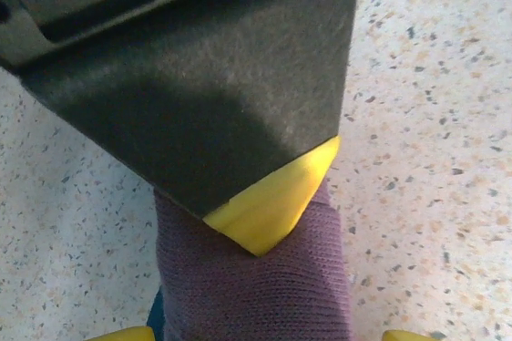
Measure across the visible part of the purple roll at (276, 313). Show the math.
True span ≈ 5.4 cm
Edges: (165, 316), (351, 311)
Span in the image = √((351 - 165)² + (316 - 311)²) = 186 px
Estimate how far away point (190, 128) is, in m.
0.06
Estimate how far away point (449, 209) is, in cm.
13.4
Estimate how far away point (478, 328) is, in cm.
12.4
